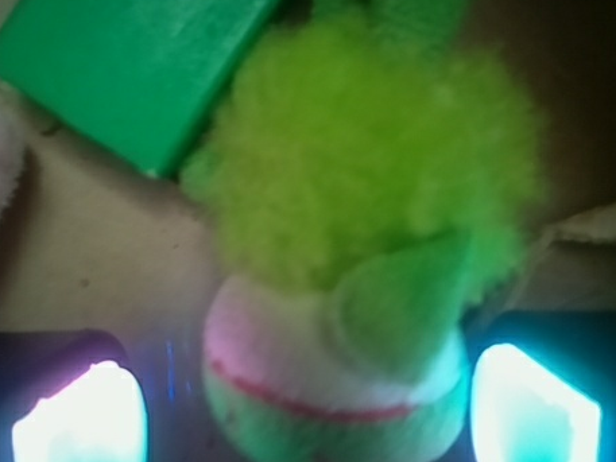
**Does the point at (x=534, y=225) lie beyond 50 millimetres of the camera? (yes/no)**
Yes.

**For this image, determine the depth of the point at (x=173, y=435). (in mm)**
Approx. 71 millimetres.

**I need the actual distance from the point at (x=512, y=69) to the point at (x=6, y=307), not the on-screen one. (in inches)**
Approx. 3.7 inches.

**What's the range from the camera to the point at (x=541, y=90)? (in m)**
Approx. 0.079 metres.

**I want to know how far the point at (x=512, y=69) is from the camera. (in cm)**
Approx. 7.8 centimetres.

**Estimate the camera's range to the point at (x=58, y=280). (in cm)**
Approx. 6.6 centimetres.

